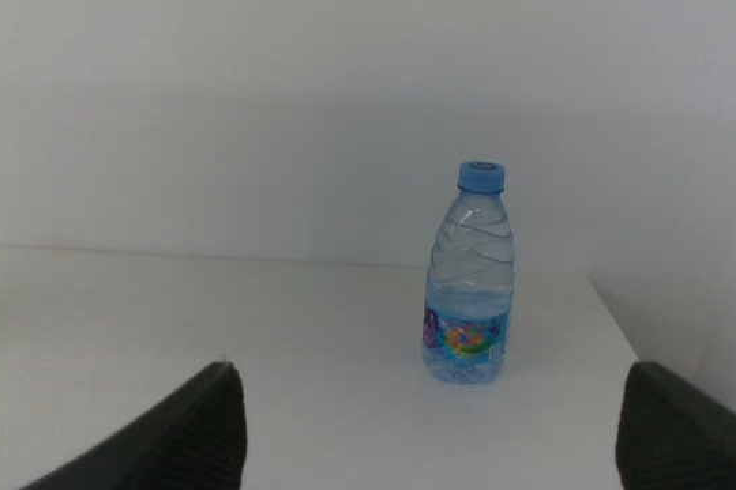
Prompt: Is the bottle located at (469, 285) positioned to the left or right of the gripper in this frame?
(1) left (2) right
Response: (2) right

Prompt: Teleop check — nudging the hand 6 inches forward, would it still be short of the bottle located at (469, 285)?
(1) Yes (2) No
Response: (1) Yes

